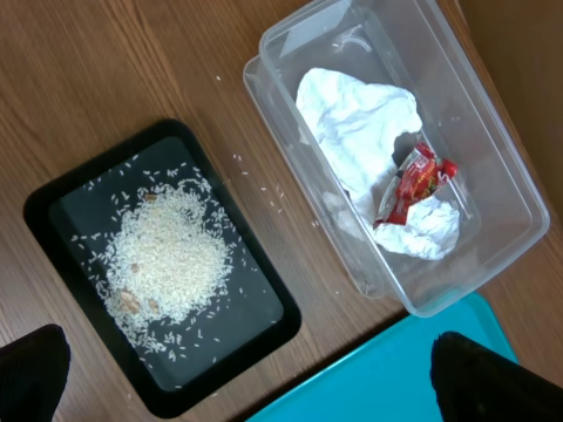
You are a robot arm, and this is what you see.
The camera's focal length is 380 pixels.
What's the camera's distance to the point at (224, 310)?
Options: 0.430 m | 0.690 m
0.430 m

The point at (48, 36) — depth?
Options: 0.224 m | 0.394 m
0.394 m

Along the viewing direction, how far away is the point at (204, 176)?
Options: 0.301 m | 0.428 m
0.428 m

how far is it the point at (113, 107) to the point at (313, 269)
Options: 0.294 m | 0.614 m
0.294 m

